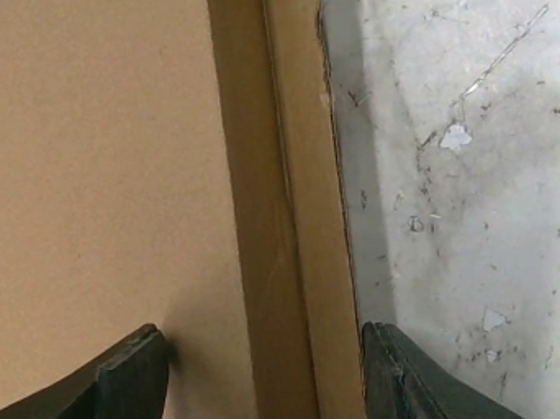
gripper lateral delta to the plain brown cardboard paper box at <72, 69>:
left by 0.05 m
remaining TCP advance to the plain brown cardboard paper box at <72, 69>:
0.06 m
